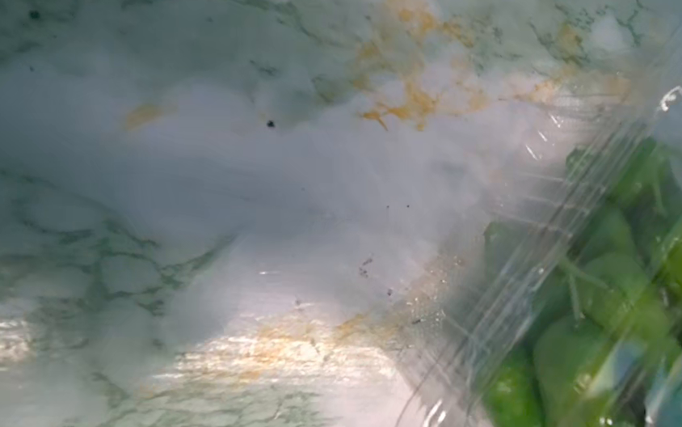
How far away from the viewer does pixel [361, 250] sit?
14.9 centimetres
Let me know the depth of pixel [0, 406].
13.1 centimetres
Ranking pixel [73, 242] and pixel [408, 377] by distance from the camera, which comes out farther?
pixel [408, 377]
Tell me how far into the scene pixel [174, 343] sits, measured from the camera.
13.9 centimetres
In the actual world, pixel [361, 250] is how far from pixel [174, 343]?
5.0 centimetres
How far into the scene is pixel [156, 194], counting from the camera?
13.2 centimetres
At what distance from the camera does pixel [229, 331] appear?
14.2 centimetres
